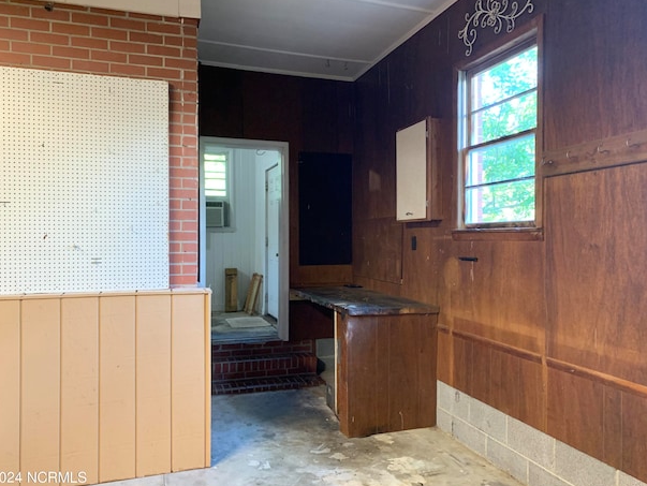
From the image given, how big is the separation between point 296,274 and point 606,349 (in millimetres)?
3025

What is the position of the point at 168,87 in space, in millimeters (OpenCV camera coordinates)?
(-916, -923, 2707)

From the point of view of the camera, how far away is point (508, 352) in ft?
8.53

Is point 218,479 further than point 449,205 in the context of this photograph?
No

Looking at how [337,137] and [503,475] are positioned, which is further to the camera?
[337,137]

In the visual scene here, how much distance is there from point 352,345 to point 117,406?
1453 mm

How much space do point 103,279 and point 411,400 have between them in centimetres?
216

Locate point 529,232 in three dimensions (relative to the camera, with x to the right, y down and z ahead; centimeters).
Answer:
(110, -6, 244)

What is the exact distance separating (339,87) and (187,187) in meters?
2.58

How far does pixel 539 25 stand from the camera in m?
2.39

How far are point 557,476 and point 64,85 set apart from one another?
3.30 metres

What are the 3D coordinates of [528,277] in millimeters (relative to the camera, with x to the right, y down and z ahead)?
(1103, 185, 2461)

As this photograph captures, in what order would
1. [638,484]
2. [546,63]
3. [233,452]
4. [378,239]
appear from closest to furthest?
[638,484], [546,63], [233,452], [378,239]

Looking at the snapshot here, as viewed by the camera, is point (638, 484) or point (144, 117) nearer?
point (638, 484)

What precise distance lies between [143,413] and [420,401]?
1.83m

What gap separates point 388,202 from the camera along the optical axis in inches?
158

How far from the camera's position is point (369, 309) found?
3094 mm

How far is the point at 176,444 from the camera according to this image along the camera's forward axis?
2.59 m

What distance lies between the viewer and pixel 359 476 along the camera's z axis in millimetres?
2538

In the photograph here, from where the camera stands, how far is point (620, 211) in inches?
77.3

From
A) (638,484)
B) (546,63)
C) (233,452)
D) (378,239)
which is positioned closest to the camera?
(638,484)

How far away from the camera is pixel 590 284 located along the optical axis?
211 cm

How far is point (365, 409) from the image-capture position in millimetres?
3093
